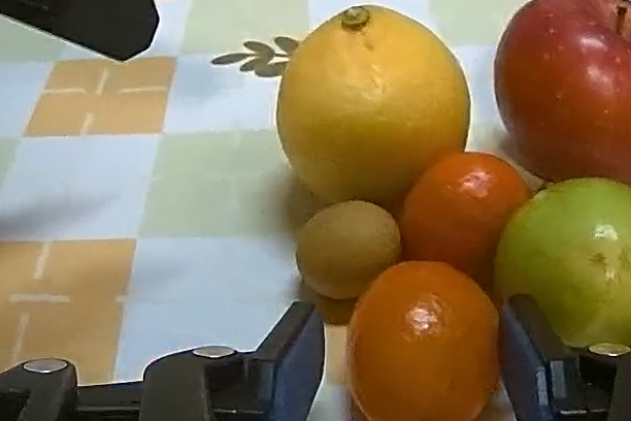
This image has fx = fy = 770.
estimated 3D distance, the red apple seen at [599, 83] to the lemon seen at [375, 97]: 2.5 in
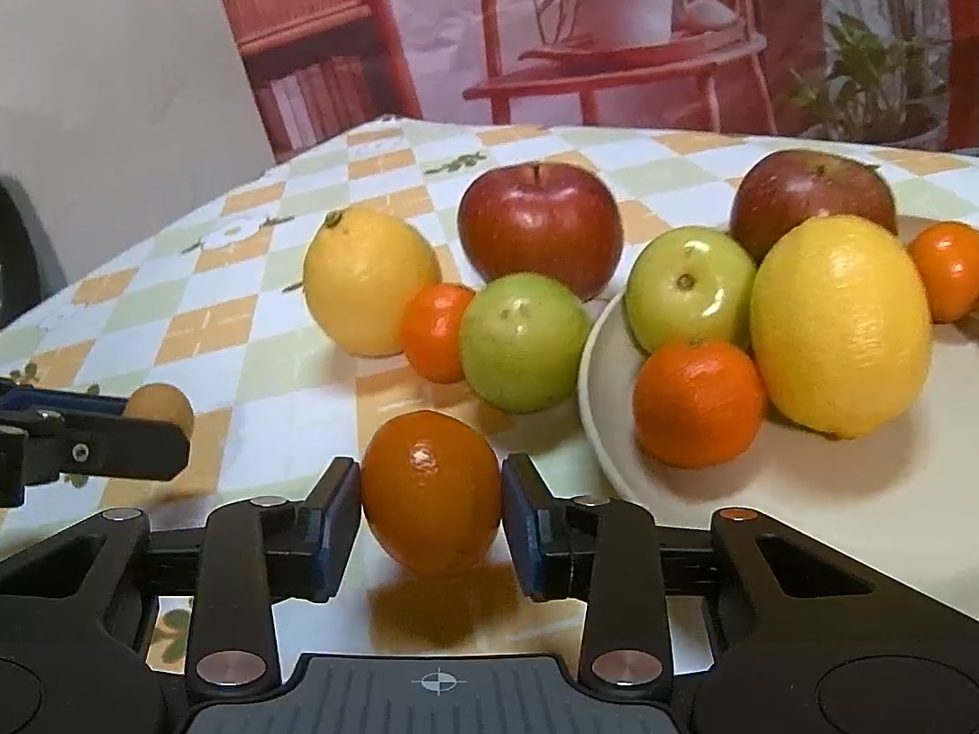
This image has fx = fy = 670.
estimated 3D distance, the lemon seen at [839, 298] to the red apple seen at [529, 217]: 5.1 in
